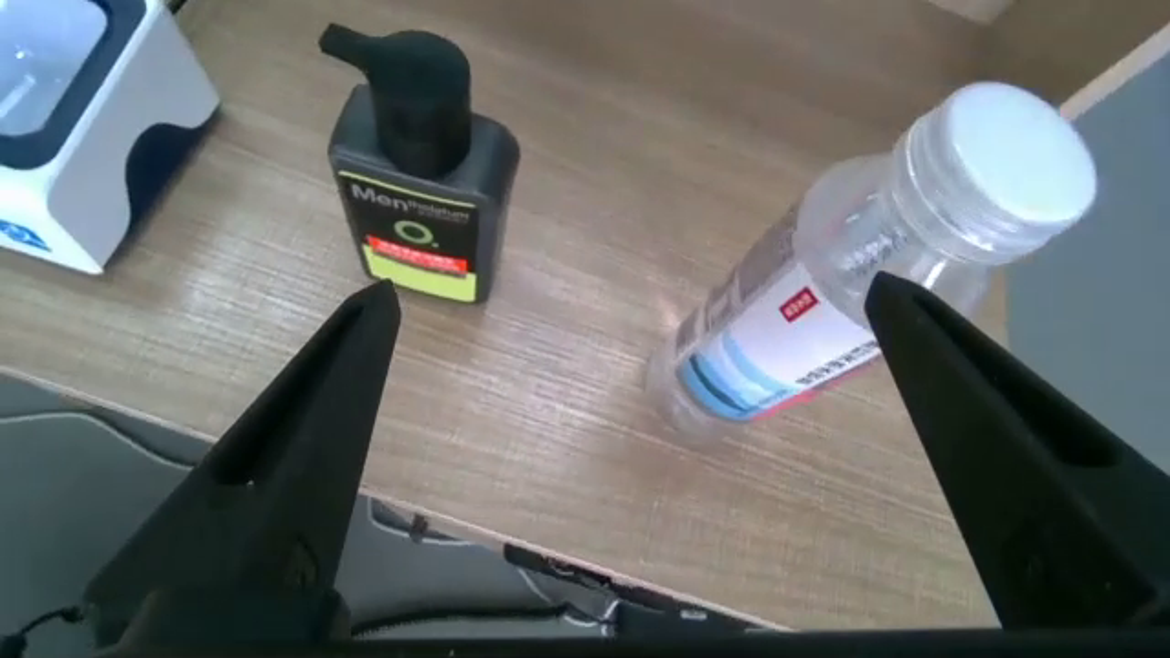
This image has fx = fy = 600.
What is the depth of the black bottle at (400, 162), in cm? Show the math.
Real size ≈ 6.8 cm
Endpoints: (334, 168), (518, 153)
Size in pixels = √((518 − 334)² + (168 − 153)²) = 185 px
Distance from the camera = focal length × real size ÷ size in pixels = 600 × 6.8 ÷ 185 = 22.1 cm
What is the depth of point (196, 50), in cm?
32.4
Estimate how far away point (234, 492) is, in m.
0.071
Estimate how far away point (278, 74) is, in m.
0.330
